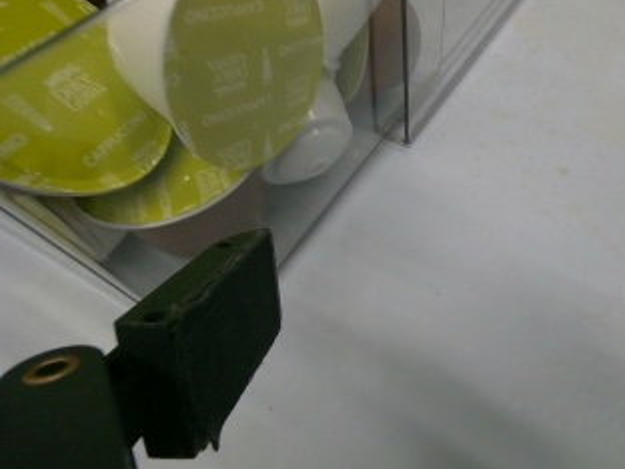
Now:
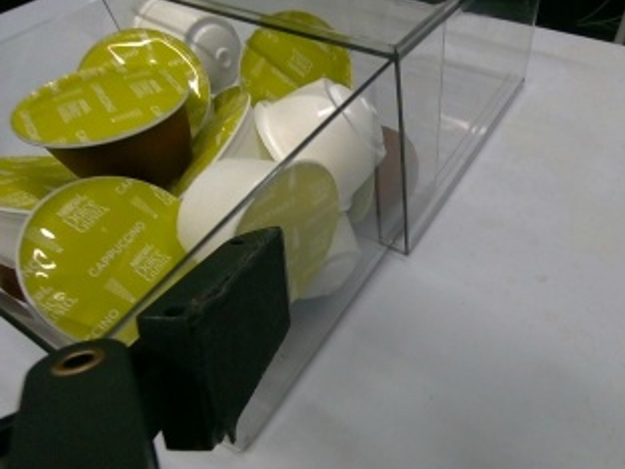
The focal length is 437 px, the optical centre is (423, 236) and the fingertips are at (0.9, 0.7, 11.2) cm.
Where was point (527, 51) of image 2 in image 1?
out of view
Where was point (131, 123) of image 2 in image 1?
out of view
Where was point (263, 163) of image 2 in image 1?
out of view
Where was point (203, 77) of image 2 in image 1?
out of view
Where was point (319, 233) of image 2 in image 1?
[298, 76]
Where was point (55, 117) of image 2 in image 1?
out of view
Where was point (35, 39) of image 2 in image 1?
out of view
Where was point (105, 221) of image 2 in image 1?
[2, 18]
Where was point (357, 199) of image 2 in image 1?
[348, 60]
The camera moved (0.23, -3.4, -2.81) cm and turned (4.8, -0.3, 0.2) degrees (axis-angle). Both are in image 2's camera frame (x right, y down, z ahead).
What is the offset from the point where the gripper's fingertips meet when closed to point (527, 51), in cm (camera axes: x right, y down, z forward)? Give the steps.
Same point in image 1: out of view, so can't triangulate
Depth by eye ~ 31.5 cm
Right of the camera = (x - centre x) * depth / focal length = (527 - 423) * 31.5 / 437 = 7.5 cm
Down from the camera = (y - centre y) * depth / focal length = (51 - 236) * 31.5 / 437 = -13.3 cm
From the fingertips = (right, down, depth) - fingertips = (7.5, -13.3, 31.5) - (0.9, 0.7, 11.2) = (6.6, -14.0, 20.3) cm
Would closing now pinch that exact spot? no
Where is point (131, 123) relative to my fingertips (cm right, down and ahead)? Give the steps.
Same point in image 1: out of view, so can't triangulate
Depth by eye ~ 13.4 cm
Right of the camera ~ -9.1 cm
Down from the camera ~ -3.5 cm
From the fingertips = (right, down, depth) - fingertips = (-9.1, -3.5, 13.4) - (0.9, 0.7, 11.2) = (-10.0, -4.2, 2.2) cm
Would closing now pinch that exact spot? no
